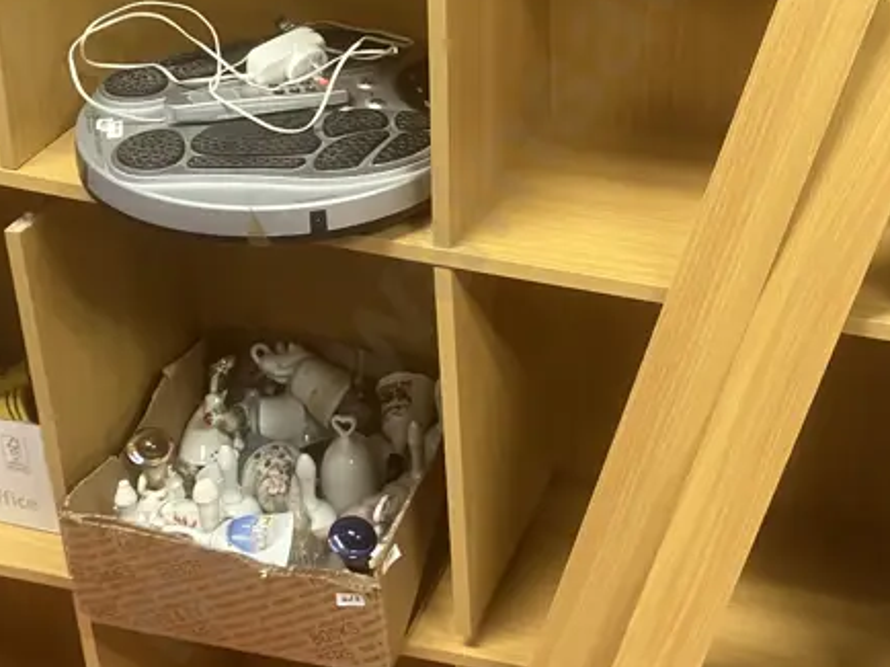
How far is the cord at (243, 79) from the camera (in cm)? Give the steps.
Edge pixels: (69, 76), (389, 104)
True span ~ 29.4 cm
Span in pixels = sqrt((389 - 69)**2 + (104 - 76)**2) = 321 px
Focal length ~ 1700 px
Distance from the camera = focal length * true span / span in pixels = 1700 * 29.4 / 321 = 155.7 cm
